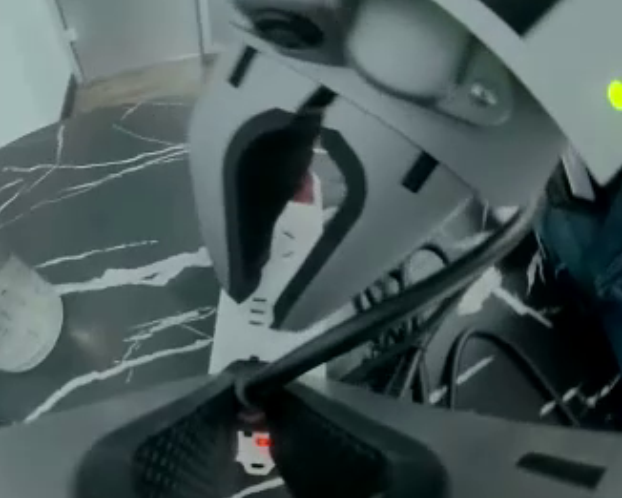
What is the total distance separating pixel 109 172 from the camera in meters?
0.203

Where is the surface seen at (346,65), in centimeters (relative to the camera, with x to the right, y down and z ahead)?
(1.4, -6.0, 8.7)

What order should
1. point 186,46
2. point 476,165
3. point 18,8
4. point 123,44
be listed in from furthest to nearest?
1. point 186,46
2. point 123,44
3. point 18,8
4. point 476,165

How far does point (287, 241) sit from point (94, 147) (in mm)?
217

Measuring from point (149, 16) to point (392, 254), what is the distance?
207.5cm

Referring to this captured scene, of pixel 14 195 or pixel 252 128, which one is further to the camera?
pixel 14 195

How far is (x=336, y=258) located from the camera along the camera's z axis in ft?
0.376

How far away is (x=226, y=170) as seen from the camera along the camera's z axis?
0.366ft

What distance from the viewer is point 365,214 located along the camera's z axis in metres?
0.107

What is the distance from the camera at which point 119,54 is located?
133.4cm

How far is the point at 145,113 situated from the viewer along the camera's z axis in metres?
0.251

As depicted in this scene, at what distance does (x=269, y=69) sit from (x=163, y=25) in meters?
2.037

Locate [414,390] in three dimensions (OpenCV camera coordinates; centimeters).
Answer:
(6.2, 8.1, 16.0)

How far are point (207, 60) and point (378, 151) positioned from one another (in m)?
2.100

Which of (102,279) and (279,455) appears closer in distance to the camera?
(279,455)

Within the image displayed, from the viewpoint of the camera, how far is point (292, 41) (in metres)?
0.072

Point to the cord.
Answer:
(397, 311)

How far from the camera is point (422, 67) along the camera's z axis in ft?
0.222
